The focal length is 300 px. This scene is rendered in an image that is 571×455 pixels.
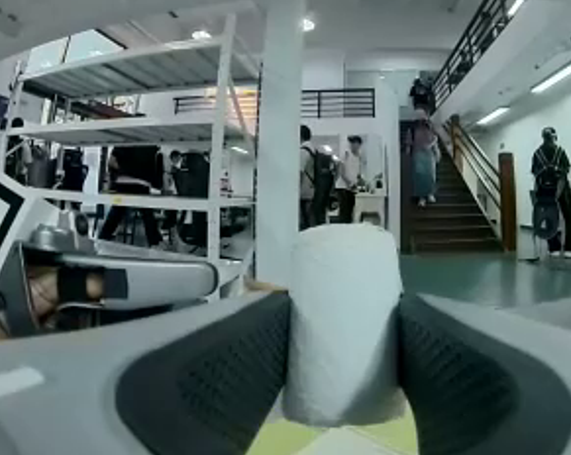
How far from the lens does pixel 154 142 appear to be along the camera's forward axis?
88.16 inches

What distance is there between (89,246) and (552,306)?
94.63 inches

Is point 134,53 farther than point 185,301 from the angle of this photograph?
Yes

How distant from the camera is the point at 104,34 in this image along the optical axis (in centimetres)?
571.5

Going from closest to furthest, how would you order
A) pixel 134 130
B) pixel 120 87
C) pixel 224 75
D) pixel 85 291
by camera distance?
pixel 85 291
pixel 224 75
pixel 134 130
pixel 120 87

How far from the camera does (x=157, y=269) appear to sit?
0.20m

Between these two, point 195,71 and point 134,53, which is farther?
point 195,71

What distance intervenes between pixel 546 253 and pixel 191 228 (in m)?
3.81

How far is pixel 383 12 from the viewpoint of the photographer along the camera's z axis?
17.812 ft

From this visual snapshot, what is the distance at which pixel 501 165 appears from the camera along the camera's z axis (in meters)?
2.98

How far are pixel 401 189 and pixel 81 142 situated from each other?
3428 millimetres

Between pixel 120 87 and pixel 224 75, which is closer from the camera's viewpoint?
pixel 224 75

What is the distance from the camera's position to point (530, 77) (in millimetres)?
3085

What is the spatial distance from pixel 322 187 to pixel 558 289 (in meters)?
2.17

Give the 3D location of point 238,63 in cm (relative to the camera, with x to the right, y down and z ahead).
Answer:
(-32.1, -96.8, 163.8)

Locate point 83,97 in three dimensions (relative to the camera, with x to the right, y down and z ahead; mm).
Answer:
(-1905, -1066, 2387)

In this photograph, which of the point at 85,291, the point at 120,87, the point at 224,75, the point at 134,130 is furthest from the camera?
the point at 120,87

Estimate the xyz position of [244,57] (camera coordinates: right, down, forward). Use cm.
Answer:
(-28.3, -99.0, 160.2)

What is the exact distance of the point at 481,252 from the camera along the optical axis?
323.5 centimetres

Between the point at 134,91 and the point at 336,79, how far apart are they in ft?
17.41

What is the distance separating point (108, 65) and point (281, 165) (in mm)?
1300

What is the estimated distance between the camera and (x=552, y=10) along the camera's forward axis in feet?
4.81

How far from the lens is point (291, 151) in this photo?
1832 mm
